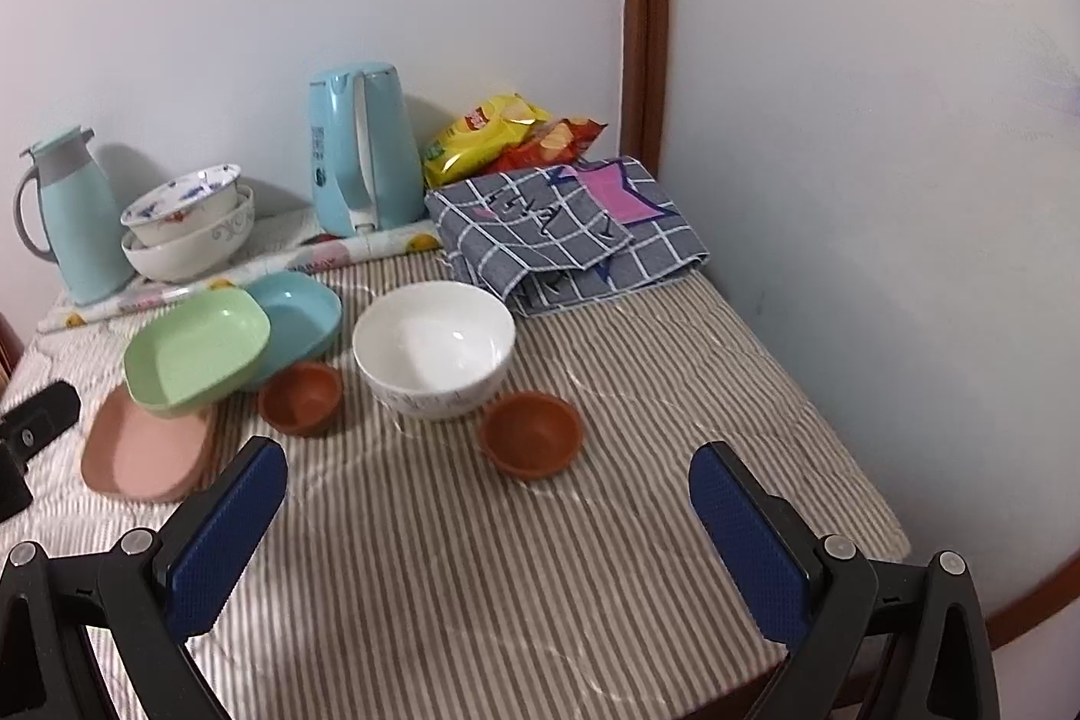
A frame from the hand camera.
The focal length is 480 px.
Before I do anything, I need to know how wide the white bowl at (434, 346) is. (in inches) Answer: 4.6 inches
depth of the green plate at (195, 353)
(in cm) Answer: 37.8 centimetres
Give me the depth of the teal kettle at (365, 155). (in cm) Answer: 49.2 centimetres
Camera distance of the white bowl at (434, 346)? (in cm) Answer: 39.3 centimetres
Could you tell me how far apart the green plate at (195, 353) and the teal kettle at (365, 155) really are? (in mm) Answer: 275 millimetres
